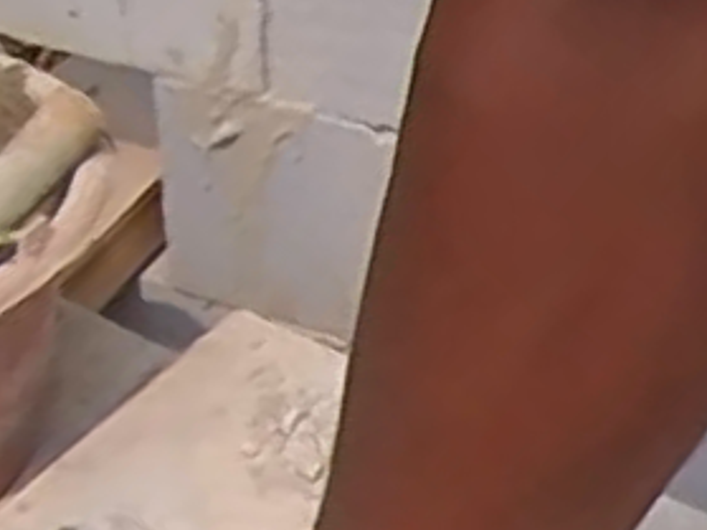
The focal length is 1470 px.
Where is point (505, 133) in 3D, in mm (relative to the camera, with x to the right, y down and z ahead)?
(30, -26, 287)

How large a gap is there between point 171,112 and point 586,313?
0.869m

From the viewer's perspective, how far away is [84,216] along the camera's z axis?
0.771 metres

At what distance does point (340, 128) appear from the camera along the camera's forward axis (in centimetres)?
109.2

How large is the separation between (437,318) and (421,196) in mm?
25

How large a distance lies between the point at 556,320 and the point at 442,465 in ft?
0.142

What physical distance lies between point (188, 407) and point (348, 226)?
0.282 m

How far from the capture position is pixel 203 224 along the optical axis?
3.971ft

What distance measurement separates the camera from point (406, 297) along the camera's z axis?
1.012 ft

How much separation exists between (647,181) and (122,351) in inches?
29.27

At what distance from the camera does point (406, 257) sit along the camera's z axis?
12.18 inches

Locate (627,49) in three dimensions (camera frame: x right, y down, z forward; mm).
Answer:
(50, -40, 272)

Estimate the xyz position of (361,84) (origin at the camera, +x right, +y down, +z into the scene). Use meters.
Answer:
(0.005, -0.131, 1.064)

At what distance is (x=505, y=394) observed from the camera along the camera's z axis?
307mm

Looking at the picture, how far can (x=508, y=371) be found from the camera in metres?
0.304

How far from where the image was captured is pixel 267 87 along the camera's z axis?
43.21 inches

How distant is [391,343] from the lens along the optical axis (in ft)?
1.028

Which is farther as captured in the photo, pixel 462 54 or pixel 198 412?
pixel 198 412

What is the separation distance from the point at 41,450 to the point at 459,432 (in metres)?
0.613
